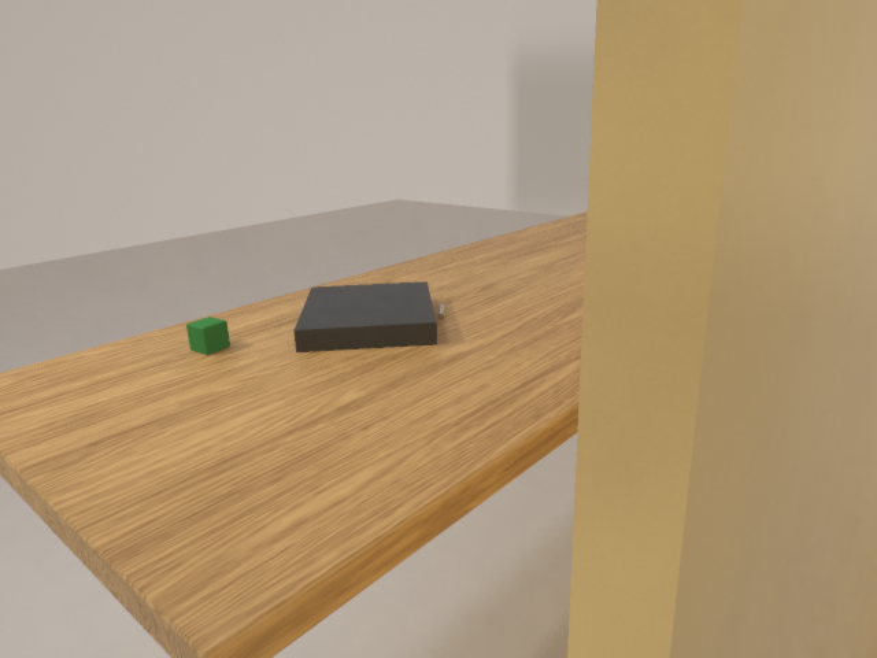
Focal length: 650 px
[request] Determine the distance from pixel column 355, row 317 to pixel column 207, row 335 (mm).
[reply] 159 mm
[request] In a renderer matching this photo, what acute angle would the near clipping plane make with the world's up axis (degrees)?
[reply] 19°
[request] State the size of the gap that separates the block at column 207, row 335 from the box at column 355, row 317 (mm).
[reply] 76 mm
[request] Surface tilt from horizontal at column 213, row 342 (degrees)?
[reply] 89°
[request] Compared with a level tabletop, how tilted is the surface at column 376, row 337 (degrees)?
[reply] 90°
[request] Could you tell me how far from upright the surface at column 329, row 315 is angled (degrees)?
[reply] 90°
